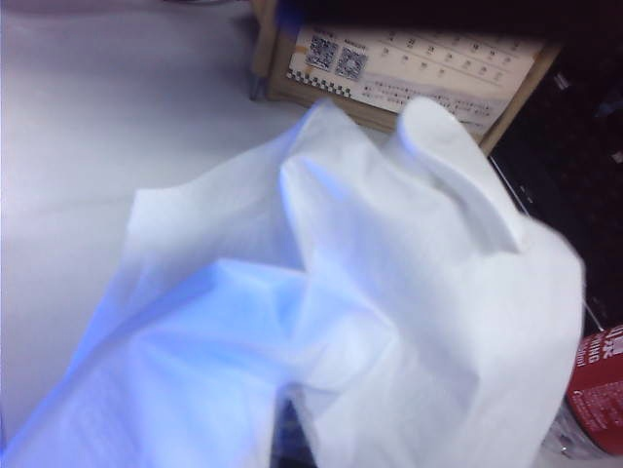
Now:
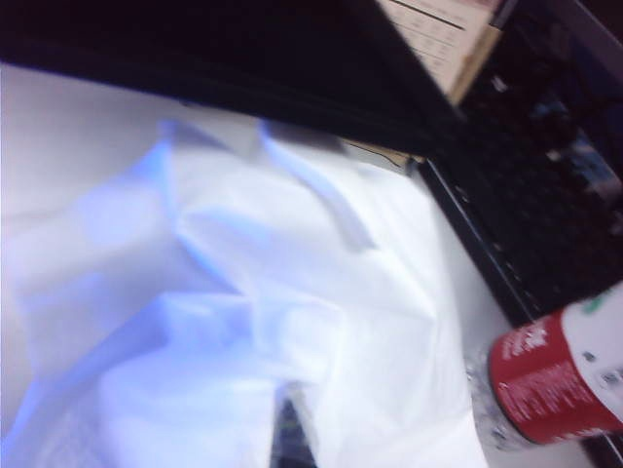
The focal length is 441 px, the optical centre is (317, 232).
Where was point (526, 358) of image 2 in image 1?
[602, 366]
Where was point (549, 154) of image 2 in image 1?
[614, 156]
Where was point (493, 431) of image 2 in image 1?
[561, 439]
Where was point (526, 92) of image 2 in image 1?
[589, 90]
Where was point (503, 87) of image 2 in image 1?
[566, 85]
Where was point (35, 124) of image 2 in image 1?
[111, 115]
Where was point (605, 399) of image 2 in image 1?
out of view
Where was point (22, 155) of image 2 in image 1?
[100, 145]
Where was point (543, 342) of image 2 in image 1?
[622, 351]
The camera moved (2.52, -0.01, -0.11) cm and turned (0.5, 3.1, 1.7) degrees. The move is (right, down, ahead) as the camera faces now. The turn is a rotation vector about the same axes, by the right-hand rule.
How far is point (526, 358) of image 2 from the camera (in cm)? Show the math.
Match in image 1: (602, 366)
Lens distortion: small
Corrected for the turn = (602, 366) rotated by (-0.5, -3.1, -1.7) degrees = (574, 358)
Parallax in x = 574 - 526 = 48 px
Pixels from centre = 574 - 317 = 257 px
Depth = (focal length * move right - pixels from centre * move ahead) / parallax = (441 * 2.52 - 257 * (-0.11)) / 48 = (1111.32 - (-28.27)) / 48 = 1139.59 / 48 = 23.7 cm
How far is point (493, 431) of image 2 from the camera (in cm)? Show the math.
Match in image 1: (561, 439)
Lens distortion: small
Corrected for the turn = (561, 439) rotated by (-0.5, -3.1, -1.7) degrees = (537, 431)
Parallax in x = 537 - 493 = 44 px
Pixels from centre = 537 - 317 = 220 px
Depth = (focal length * move right - pixels from centre * move ahead) / parallax = (441 * 2.52 - 220 * (-0.11)) / 44 = (1111.32 - (-24.2)) / 44 = 1135.52 / 44 = 25.8 cm
